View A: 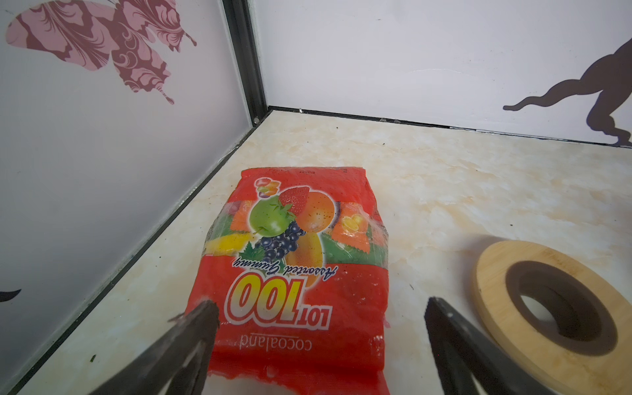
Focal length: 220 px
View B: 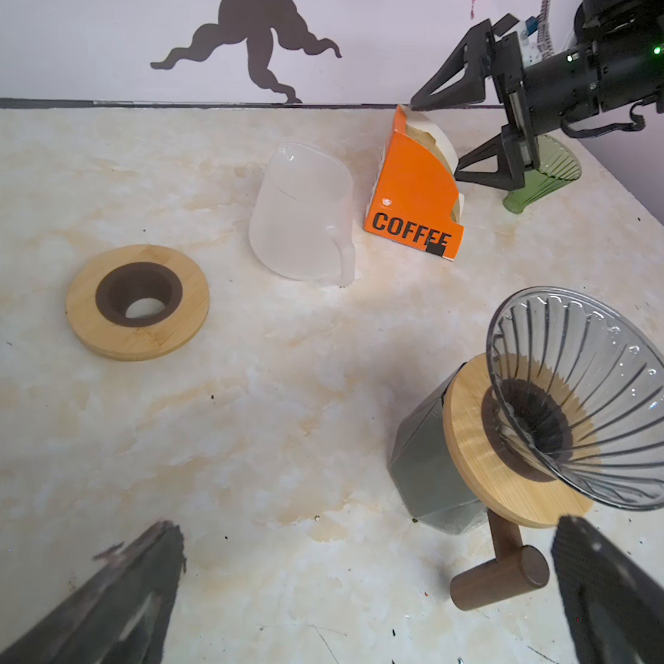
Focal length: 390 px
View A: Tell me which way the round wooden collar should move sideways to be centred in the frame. left
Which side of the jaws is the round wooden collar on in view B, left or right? left
